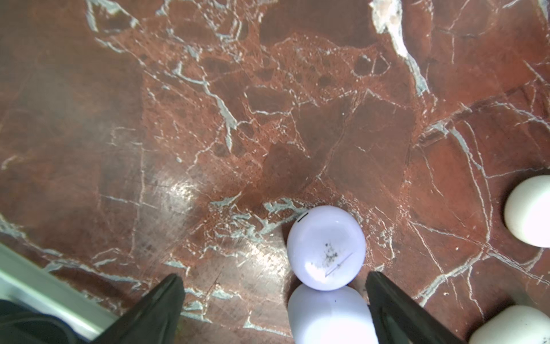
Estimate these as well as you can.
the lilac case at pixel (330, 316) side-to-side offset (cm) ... 3 to the right
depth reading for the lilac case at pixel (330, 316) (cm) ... 11
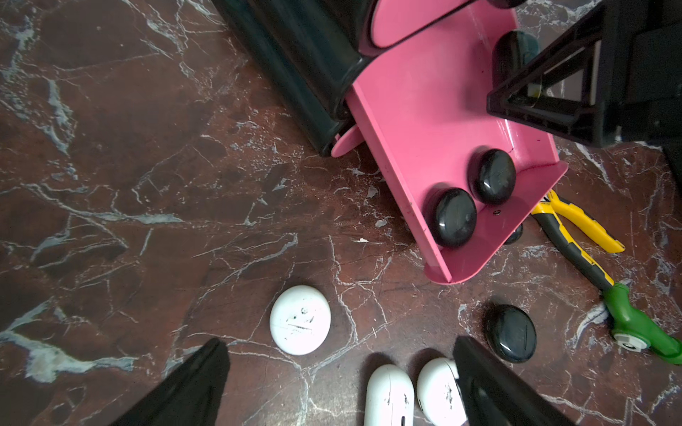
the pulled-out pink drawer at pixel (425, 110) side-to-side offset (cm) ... 7 to the right
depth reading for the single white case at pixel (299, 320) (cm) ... 19
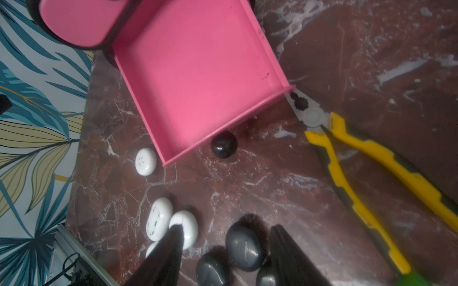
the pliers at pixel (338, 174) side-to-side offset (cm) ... 10 to the right
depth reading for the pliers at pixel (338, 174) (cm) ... 15
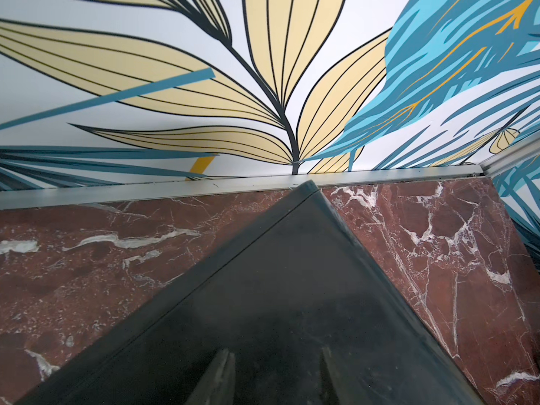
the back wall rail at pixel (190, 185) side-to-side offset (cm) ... 11 to the left
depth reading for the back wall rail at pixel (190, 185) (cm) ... 33
